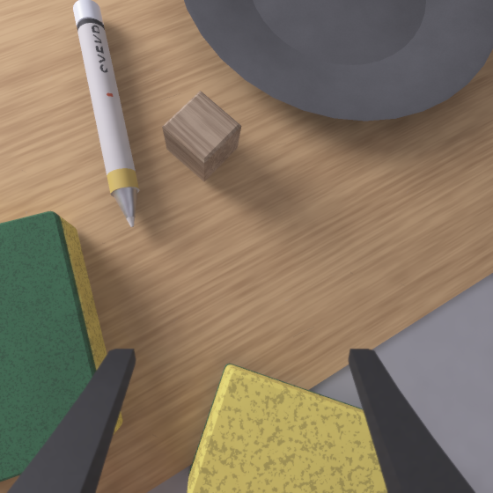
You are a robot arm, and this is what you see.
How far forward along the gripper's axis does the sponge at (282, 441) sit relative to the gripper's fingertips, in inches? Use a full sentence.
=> In the gripper's forward direction, the gap from the tips to the sponge at (282, 441) measures 0.9 in.
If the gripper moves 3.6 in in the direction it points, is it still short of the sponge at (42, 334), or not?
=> no
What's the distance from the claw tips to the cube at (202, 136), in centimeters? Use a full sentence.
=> The straight-line distance between the gripper tips and the cube at (202, 136) is 12.3 cm.
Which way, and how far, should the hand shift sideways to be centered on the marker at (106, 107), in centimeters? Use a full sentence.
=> With respect to the gripper tips, the lateral displacement of the marker at (106, 107) is 7.5 cm left.
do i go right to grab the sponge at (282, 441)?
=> yes
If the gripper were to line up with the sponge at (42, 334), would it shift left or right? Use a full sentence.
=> Horizontally, the sponge at (42, 334) is offset from the gripper to the left.
